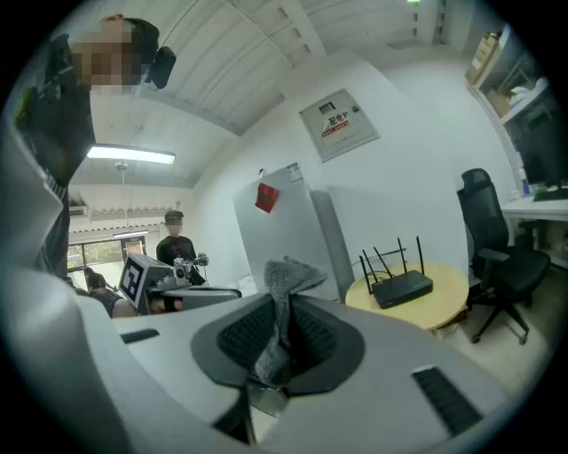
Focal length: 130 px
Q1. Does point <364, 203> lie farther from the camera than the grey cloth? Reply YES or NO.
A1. YES

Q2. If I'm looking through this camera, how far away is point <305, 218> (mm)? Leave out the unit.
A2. 733

